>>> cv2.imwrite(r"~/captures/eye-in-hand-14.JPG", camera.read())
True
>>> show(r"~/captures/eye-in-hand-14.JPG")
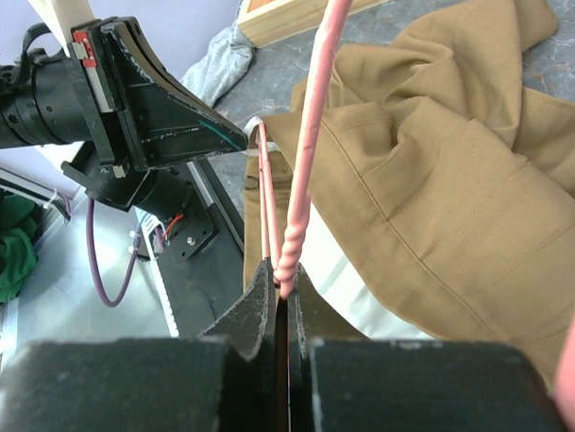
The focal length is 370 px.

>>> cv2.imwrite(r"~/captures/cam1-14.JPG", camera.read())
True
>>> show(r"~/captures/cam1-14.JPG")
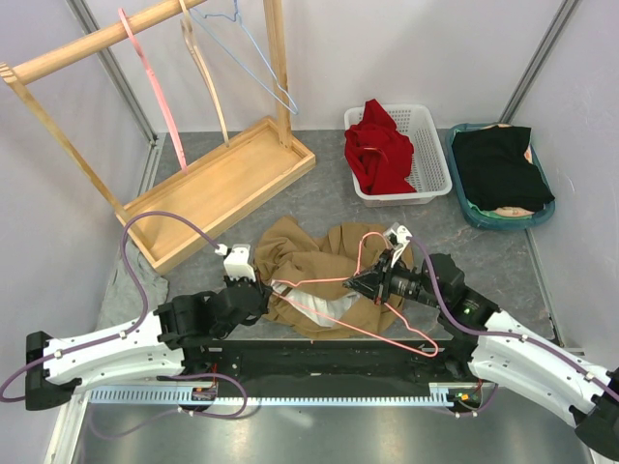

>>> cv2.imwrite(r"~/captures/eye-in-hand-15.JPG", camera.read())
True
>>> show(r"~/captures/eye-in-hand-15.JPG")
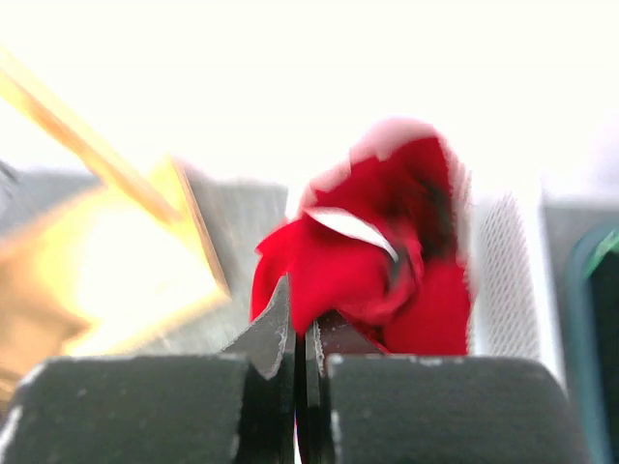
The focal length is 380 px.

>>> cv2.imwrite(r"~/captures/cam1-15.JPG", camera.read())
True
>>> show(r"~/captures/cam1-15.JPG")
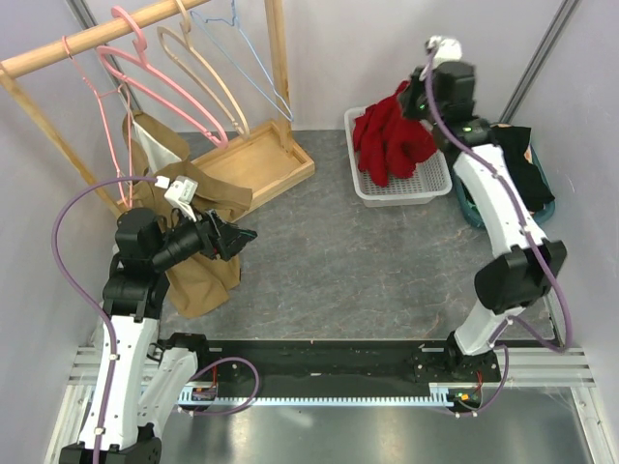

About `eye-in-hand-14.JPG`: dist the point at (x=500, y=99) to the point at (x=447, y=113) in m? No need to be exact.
0.04 m
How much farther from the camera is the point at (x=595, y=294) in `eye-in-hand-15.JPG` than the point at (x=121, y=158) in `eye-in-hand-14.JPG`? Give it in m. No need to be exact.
0.12 m
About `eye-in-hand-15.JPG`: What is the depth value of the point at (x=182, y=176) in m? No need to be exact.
0.63 m
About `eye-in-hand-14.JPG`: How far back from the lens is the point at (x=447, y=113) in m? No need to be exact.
0.29 m
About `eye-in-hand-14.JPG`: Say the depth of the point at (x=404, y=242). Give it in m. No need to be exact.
0.26 m
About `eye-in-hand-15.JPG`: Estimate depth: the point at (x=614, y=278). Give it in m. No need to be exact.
0.38 m
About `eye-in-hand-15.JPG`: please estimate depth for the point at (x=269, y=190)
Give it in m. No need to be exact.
0.63 m
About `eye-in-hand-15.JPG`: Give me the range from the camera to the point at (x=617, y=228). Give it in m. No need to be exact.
0.43 m
